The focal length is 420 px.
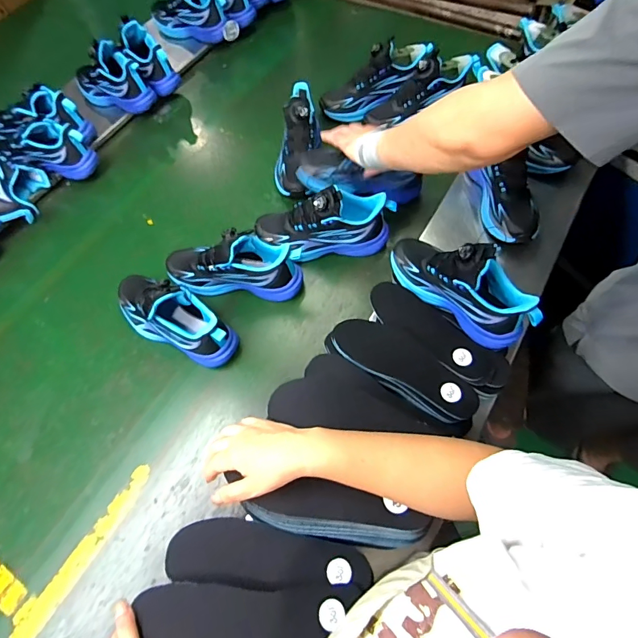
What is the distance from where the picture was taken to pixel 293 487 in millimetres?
424

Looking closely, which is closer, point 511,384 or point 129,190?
point 511,384

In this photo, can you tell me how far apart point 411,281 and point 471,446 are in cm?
35.5

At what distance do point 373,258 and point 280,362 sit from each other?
0.931 ft

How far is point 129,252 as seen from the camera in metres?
0.85

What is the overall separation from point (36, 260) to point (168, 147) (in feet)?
1.27

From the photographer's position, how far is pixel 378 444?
406 millimetres

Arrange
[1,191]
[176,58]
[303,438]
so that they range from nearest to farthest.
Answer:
[303,438]
[1,191]
[176,58]

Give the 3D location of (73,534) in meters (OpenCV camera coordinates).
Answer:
(-0.360, 0.316, 0.616)

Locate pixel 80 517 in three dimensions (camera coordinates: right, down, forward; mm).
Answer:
(-357, 296, 628)

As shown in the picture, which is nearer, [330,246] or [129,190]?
[330,246]

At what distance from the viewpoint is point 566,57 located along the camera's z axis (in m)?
0.37

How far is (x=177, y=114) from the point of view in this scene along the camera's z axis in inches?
40.80

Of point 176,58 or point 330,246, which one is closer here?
point 330,246

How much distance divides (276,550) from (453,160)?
0.49 meters

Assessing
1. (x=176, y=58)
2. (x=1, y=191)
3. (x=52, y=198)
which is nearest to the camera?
(x=1, y=191)

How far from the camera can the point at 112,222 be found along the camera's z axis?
0.90 metres

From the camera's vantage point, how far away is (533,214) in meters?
0.76

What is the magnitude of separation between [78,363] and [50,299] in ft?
0.51

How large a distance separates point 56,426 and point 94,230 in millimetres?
414

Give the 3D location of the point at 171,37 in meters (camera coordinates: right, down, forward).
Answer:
(-0.408, -0.780, 1.162)

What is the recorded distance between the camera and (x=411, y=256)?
0.69m

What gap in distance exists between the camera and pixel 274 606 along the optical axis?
45.2 cm
